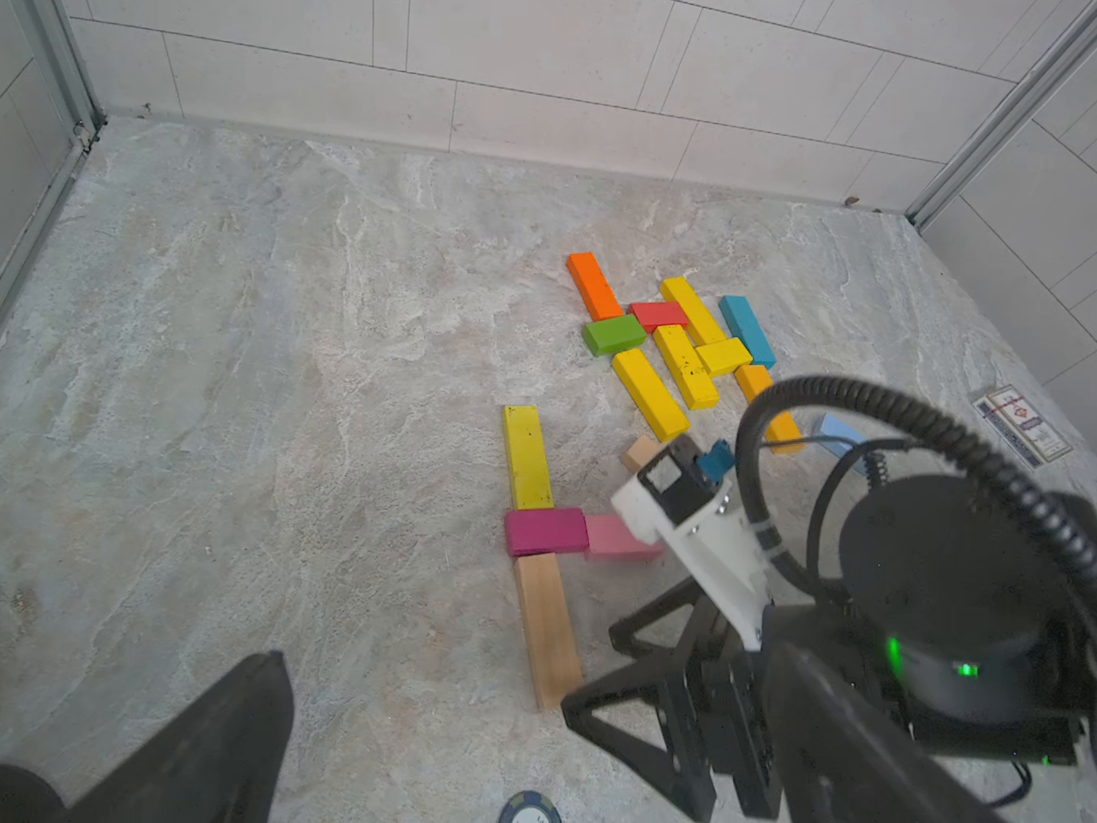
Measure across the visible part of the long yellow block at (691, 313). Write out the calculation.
True size: about 8.2 cm
Edges: (666, 279), (712, 342)
Size in the image = sqrt((712 - 666)^2 + (342 - 279)^2) = 78 px
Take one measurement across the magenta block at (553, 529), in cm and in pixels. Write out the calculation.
True size: about 5.9 cm
Edges: (506, 534), (586, 527)
Size in the image = sqrt((586 - 506)^2 + (534 - 527)^2) = 80 px
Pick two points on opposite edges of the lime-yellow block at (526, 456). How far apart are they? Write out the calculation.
True size: about 7.9 cm
Edges: (521, 406), (533, 508)
Size in the image = sqrt((533 - 521)^2 + (508 - 406)^2) = 103 px
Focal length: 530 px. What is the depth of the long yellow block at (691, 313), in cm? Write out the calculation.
Depth = focal length * true size / size in the image = 530 * 8.2 / 78 = 55.7 cm
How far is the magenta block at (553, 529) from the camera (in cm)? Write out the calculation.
Depth = focal length * true size / size in the image = 530 * 5.9 / 80 = 39.1 cm
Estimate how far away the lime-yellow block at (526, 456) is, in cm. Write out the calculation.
Depth = focal length * true size / size in the image = 530 * 7.9 / 103 = 40.7 cm
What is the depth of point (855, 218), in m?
0.78
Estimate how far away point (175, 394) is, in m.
0.39
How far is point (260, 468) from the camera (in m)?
0.38
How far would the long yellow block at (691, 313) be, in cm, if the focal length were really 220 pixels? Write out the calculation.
Depth = focal length * true size / size in the image = 220 * 8.2 / 78 = 23.1 cm
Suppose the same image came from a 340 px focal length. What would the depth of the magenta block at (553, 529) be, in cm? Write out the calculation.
Depth = focal length * true size / size in the image = 340 * 5.9 / 80 = 25.1 cm
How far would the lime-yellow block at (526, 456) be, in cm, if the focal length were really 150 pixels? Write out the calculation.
Depth = focal length * true size / size in the image = 150 * 7.9 / 103 = 11.5 cm
